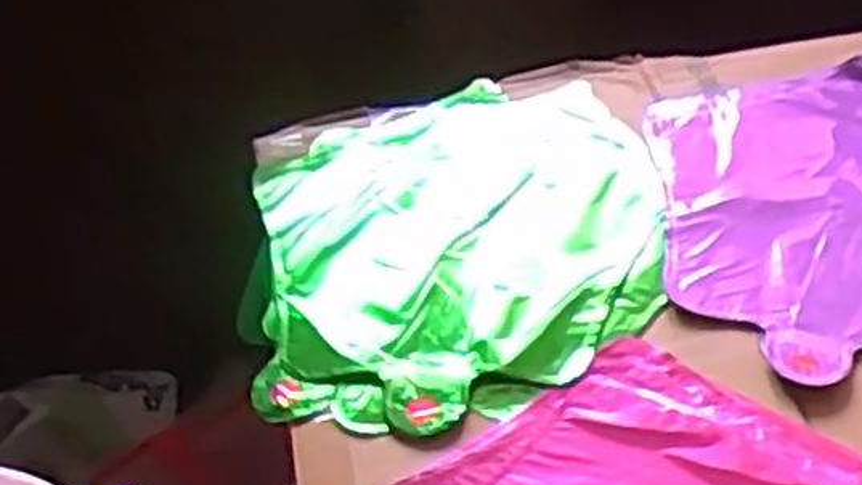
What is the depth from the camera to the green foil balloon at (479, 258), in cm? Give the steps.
Edges: (241, 303), (666, 303)
Physical span across the line of sight ≈ 23.9 cm
Apparent span = 666 - 241 = 425 px
Focal length ≈ 1110 px
Depth = focal length × physical span / apparent span = 1110 × 23.9 / 425 = 62.4 cm
